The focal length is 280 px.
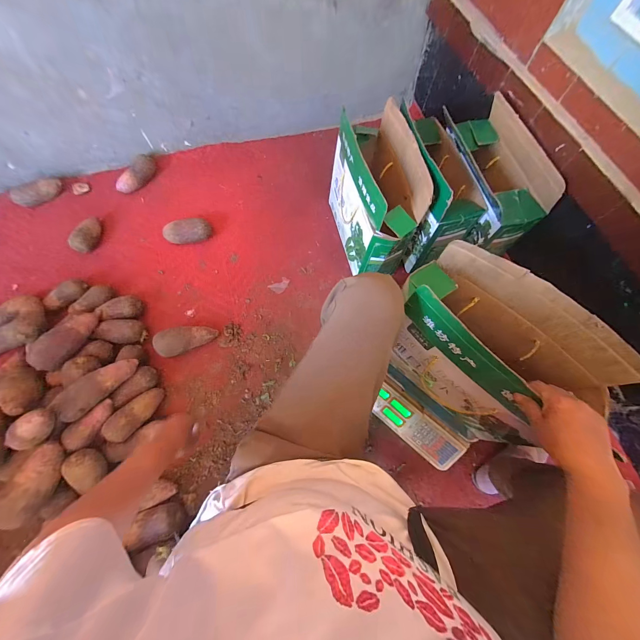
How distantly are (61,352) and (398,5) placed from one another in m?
1.369

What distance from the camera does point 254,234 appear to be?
971mm

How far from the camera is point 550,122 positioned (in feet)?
2.080

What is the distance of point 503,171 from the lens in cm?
77.5

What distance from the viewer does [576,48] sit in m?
0.596

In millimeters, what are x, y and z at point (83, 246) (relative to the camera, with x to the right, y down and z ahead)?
(-767, -239, 899)

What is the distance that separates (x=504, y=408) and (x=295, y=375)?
0.354m

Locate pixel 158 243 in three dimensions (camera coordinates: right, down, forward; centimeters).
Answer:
(-54.4, -25.7, 93.4)

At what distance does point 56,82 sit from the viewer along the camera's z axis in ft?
2.509

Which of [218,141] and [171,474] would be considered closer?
[171,474]

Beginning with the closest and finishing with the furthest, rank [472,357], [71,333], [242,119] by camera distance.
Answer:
[472,357], [71,333], [242,119]

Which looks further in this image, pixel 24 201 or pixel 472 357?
pixel 24 201

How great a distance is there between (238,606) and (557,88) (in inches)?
39.76

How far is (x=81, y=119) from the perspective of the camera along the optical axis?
0.860 meters

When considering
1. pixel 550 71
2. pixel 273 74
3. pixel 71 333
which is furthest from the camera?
pixel 273 74

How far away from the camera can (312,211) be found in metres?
1.008

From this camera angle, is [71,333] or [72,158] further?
[72,158]

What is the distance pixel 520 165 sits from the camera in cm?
71.7

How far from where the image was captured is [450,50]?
84.6 centimetres

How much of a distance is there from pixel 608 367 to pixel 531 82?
67.9 cm

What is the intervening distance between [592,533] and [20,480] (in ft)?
3.167

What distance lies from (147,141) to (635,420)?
5.489 feet

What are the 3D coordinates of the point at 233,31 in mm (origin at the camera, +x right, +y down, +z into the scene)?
(-242, -811, 778)
